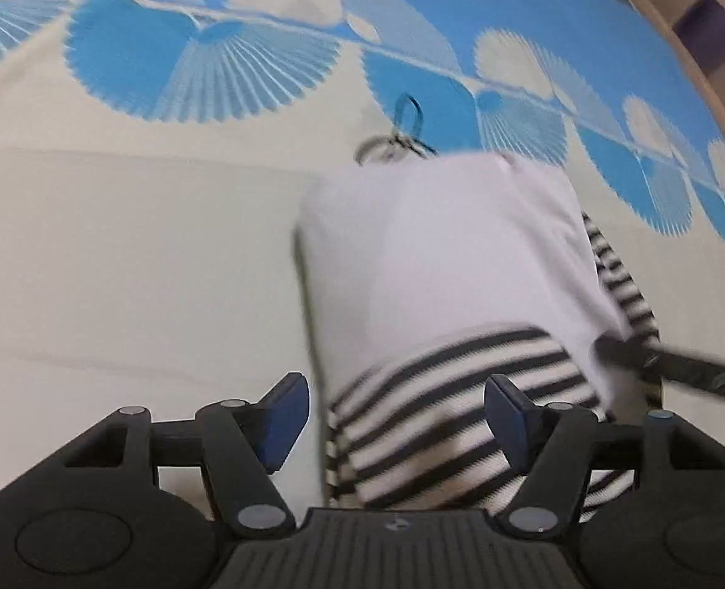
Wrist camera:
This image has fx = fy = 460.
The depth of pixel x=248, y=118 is 30 cm.
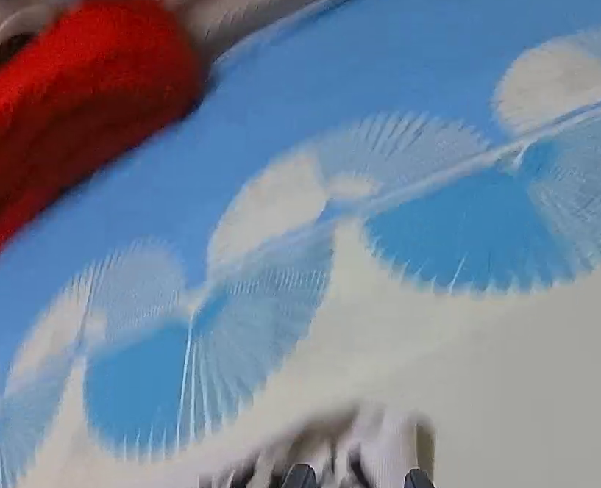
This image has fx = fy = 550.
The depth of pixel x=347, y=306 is 38 cm.
